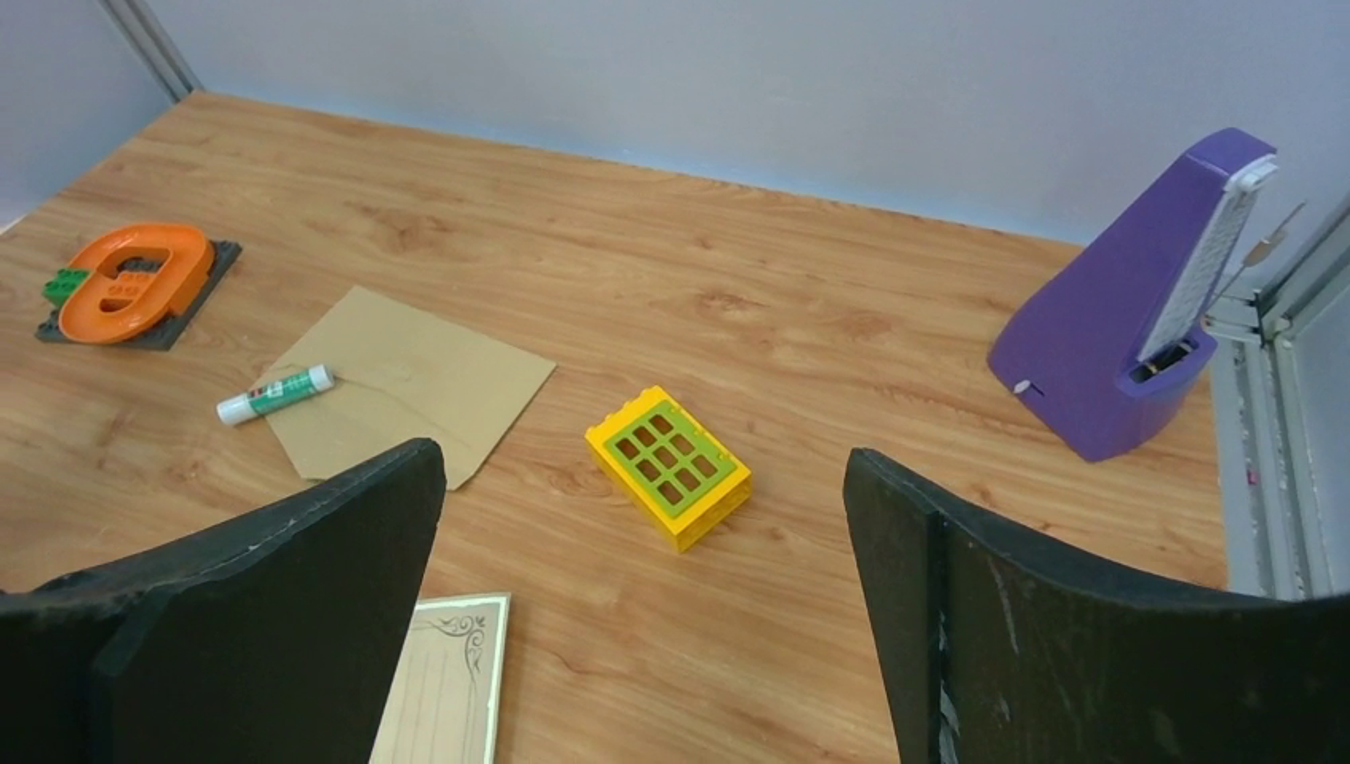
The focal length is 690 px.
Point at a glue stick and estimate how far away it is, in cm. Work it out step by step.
Location: (288, 390)
Edges: (219, 416), (332, 374)
Size in the image = √((332 - 219)² + (416 - 374)²) = 121 px
Real size ≈ 8.7 cm
Distance = focal length × real size / size in the image = 690 × 8.7 / 121 = 49.6 cm
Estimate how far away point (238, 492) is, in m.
0.494
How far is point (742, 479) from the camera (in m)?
0.433
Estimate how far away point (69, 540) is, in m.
0.480
